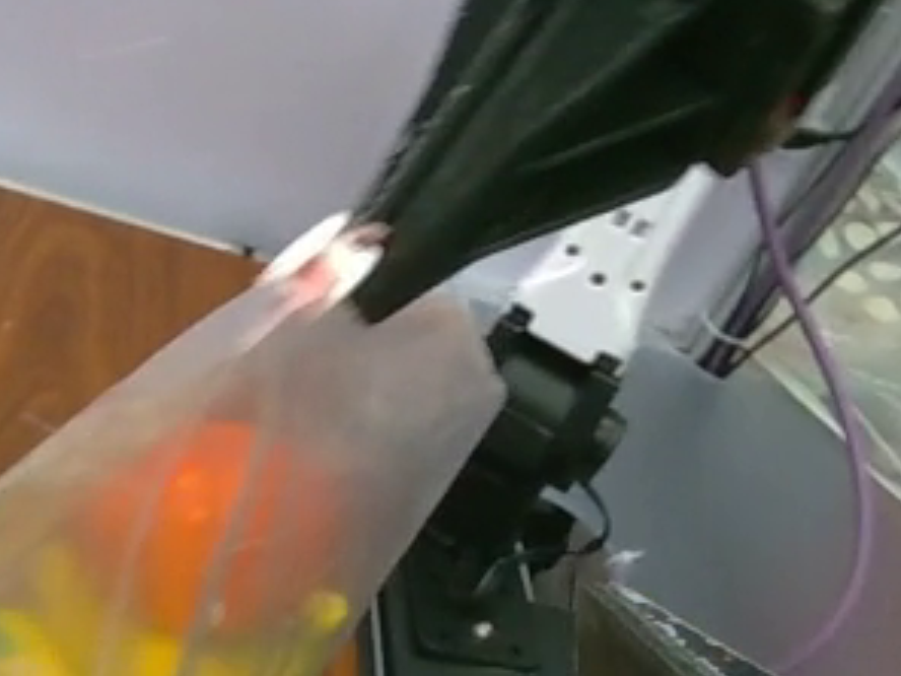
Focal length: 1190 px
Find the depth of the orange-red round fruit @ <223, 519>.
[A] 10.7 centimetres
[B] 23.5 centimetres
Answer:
B
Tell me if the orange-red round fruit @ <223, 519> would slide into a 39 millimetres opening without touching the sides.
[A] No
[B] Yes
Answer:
A
